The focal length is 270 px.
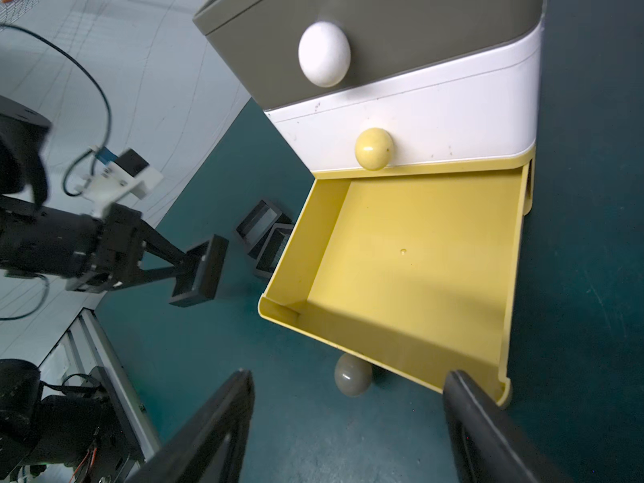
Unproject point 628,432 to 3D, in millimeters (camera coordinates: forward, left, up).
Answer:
(144, -173, -100)

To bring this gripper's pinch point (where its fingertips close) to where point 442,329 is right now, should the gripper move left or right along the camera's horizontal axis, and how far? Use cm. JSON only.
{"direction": "right", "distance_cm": 8.6}

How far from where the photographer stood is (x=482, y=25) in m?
0.12

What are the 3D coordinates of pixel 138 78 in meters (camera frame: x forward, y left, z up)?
(0.570, 0.374, 0.311)

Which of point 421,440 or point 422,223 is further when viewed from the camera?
point 422,223

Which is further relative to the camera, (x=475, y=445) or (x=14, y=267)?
(x=14, y=267)

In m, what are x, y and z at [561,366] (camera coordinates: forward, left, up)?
(0.171, -0.158, -0.077)

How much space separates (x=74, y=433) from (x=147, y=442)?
0.305 feet

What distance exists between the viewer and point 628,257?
0.18 metres

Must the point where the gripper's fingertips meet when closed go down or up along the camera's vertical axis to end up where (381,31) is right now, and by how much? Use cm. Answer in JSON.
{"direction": "up", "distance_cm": 15.1}

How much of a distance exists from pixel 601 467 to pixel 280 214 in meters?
0.35

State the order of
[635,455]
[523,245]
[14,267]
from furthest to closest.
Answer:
[14,267] → [523,245] → [635,455]

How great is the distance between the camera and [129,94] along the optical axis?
566 mm

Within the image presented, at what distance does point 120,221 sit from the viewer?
276 mm

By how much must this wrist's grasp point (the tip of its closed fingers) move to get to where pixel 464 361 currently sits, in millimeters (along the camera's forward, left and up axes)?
(100, -95, -32)

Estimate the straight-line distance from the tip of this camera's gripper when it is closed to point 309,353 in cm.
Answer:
18.0

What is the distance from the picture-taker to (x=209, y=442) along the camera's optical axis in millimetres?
65

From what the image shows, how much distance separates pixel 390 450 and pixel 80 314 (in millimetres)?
648

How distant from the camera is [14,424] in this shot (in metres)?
0.28

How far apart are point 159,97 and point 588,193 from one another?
2.404 ft

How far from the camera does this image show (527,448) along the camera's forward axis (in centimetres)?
6.3

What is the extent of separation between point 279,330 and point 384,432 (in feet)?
0.46

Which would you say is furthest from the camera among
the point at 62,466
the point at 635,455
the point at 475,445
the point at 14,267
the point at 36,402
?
the point at 62,466

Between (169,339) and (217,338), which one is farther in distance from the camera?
(169,339)

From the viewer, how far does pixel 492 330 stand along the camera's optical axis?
19.3cm

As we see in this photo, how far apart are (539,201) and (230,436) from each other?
0.28 metres

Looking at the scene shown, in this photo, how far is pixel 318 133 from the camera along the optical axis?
0.728ft
